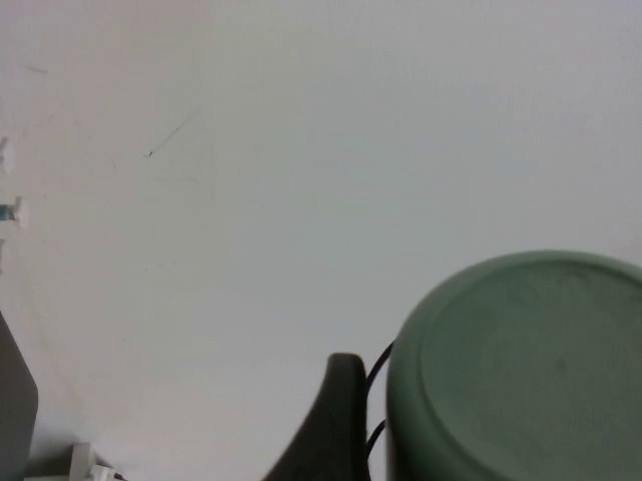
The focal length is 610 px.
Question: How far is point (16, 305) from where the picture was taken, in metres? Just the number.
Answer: 0.51

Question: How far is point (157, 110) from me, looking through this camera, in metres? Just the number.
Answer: 0.47

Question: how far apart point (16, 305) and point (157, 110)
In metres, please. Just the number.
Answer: 0.20

